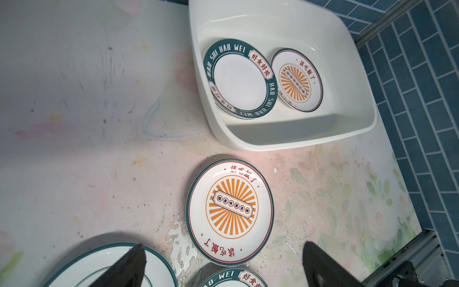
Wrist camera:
Operator: Should the gripper go up or down in the onboard camera view so it's aimed squarely at the lettered plate at pixel (241, 78)? Answer in JSON.
Robot: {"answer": "up"}
Operator: On which side, left or right, of the fingers is the lettered plate at pixel (241, 78)? Answer in JSON.
Robot: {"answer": "right"}
Operator: Can you tell how far the lettered plate at pixel (241, 78) is from the camera (centimeters)? Answer in JSON.
Robot: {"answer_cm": 36.7}
